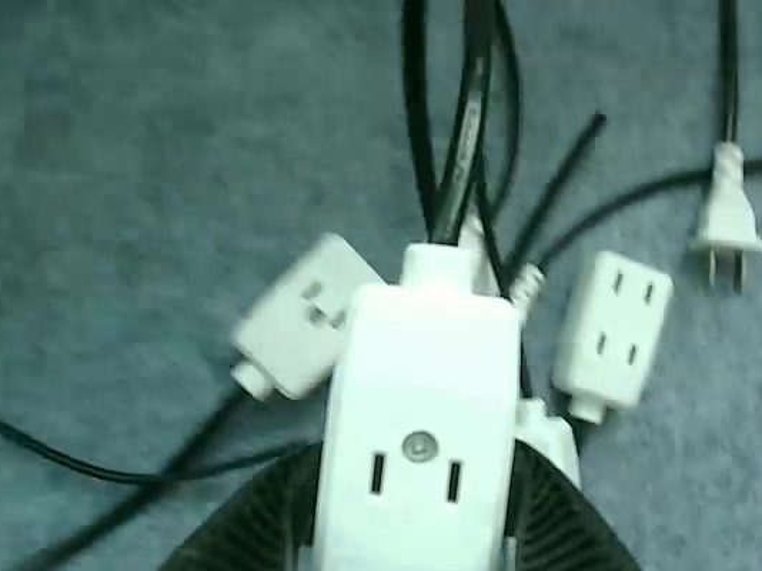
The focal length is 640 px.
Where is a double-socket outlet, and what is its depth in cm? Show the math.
Pixel: (612, 329)
Edge pixels: (562, 323), (655, 354)
Size in pixels = √((655 − 562)² + (354 − 323)²) = 98 px
Physical size ≈ 3.2 cm
Distance from the camera = focal length × physical size ÷ size in pixels = 640 × 3.2 ÷ 98 = 20.9 cm
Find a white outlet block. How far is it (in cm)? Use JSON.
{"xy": [415, 430], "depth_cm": 11.2}
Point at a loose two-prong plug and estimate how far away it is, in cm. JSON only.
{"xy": [727, 214], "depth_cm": 22.8}
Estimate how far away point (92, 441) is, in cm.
19.6
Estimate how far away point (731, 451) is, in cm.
23.8
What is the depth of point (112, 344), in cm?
19.7
